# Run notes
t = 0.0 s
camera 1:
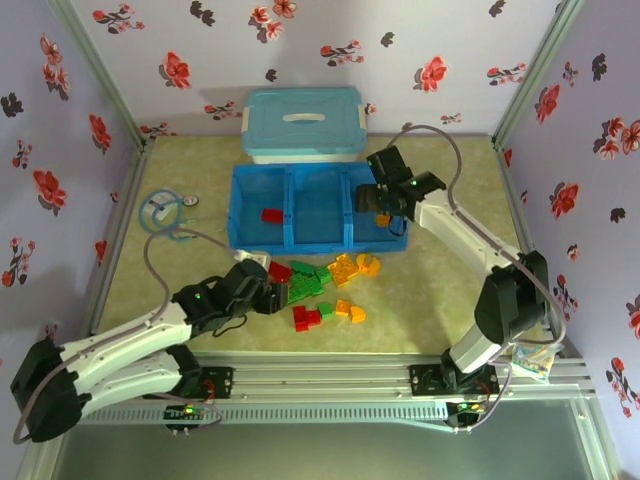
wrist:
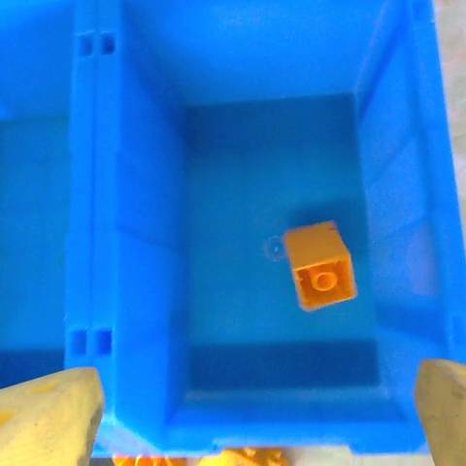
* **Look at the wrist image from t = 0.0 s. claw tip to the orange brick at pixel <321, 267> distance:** 5.2 in
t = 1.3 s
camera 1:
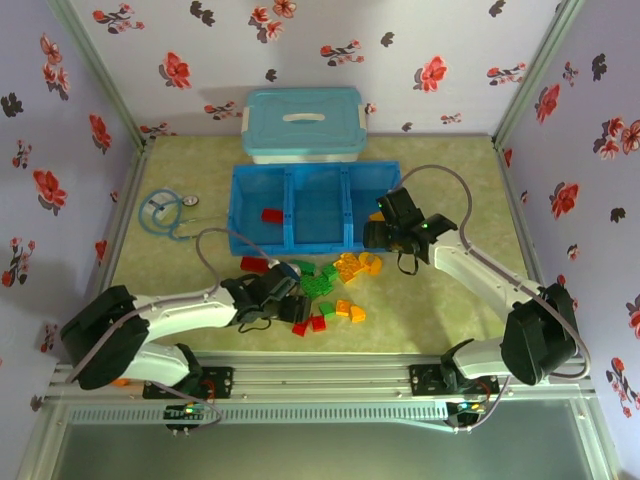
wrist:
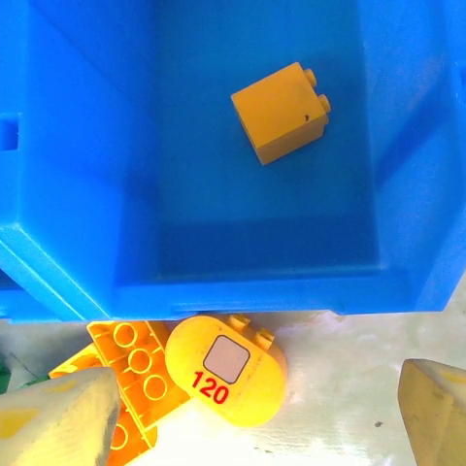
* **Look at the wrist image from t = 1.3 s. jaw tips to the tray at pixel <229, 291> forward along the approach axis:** 2.7 in
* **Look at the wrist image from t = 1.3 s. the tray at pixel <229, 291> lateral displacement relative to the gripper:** 0.4 in left
